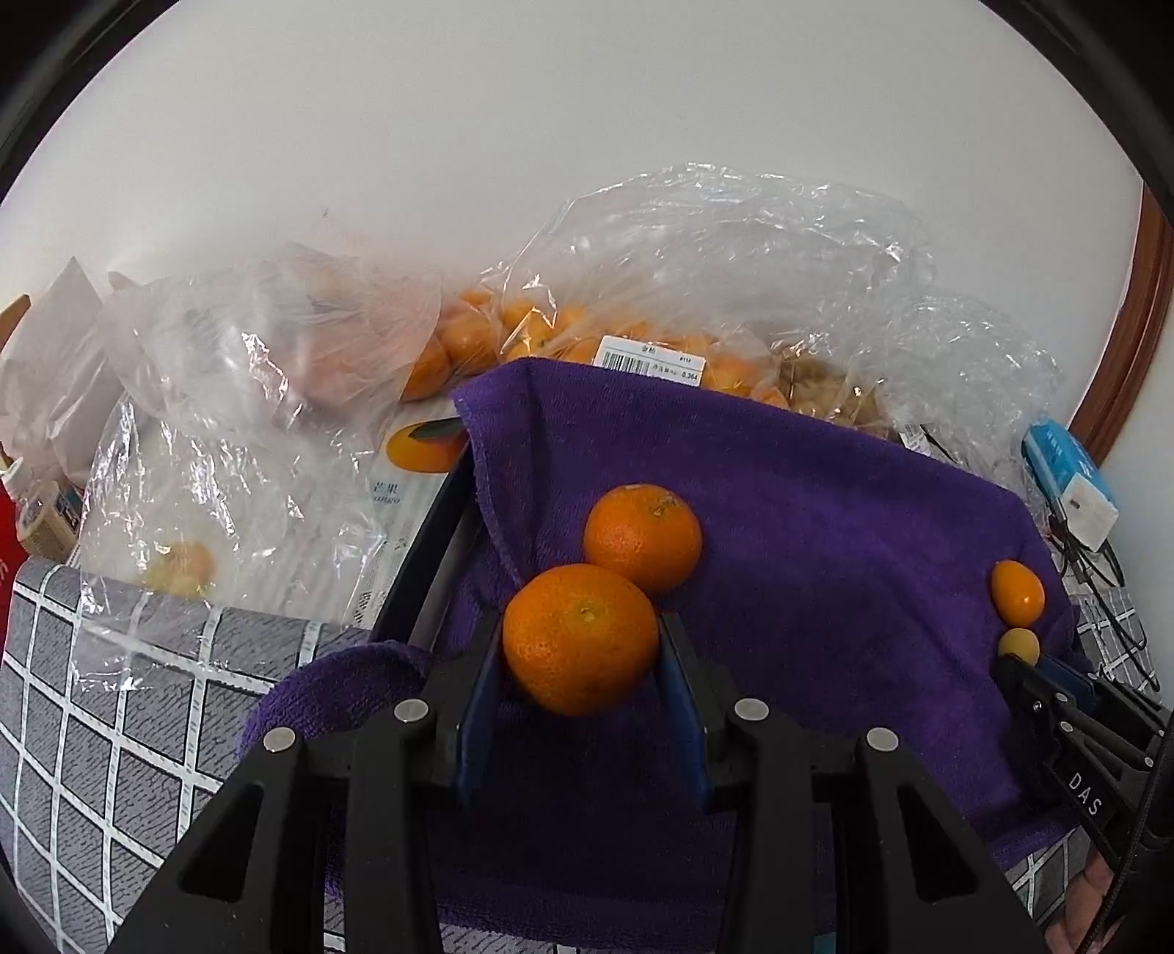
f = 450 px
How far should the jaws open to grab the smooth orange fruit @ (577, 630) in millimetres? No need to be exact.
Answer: 36 mm
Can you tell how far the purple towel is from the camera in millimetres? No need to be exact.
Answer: 168 mm
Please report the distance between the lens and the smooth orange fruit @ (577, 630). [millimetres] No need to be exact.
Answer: 99 mm
